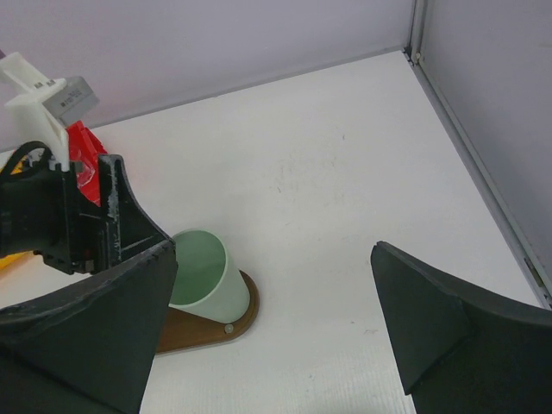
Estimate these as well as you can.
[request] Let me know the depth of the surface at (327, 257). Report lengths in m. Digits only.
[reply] 0.480
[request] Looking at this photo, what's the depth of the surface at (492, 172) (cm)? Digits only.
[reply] 50.4
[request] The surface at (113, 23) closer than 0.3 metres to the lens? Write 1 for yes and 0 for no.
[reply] 0
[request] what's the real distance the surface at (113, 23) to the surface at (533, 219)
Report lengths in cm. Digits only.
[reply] 76.2
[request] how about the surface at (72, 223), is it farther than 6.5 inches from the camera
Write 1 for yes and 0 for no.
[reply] 1
